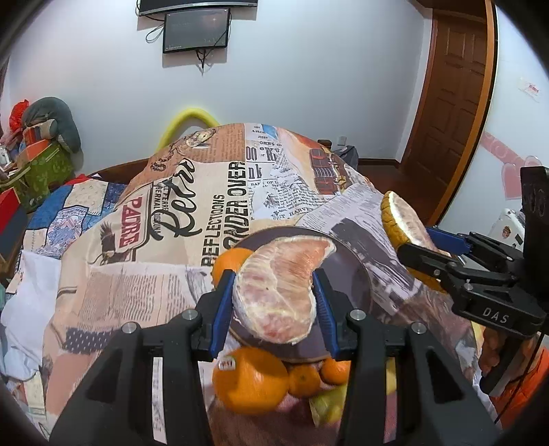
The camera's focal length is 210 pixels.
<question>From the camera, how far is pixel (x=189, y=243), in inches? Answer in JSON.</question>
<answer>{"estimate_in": 12}</answer>
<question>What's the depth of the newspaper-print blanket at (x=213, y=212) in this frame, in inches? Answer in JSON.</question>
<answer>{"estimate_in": 15}</answer>
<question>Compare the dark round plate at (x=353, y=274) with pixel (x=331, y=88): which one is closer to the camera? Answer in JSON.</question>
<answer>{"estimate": "dark round plate at (x=353, y=274)"}</answer>
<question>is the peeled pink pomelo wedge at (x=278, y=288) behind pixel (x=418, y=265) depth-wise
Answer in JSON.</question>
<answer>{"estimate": false}</answer>
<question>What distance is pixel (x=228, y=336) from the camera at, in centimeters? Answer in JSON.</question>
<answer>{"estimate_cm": 20}</answer>
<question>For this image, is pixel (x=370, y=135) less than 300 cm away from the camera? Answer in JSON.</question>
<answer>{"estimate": true}</answer>
